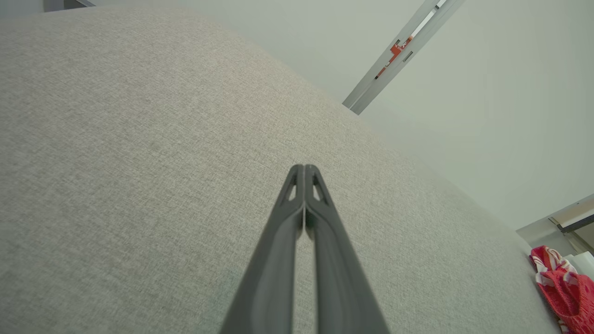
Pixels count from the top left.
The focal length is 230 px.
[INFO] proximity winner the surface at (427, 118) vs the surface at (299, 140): the surface at (299, 140)
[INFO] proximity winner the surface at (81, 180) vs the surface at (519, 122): the surface at (81, 180)
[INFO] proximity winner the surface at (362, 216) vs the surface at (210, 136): the surface at (210, 136)
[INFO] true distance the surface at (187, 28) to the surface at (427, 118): 0.750 m
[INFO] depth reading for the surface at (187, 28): 0.325 m
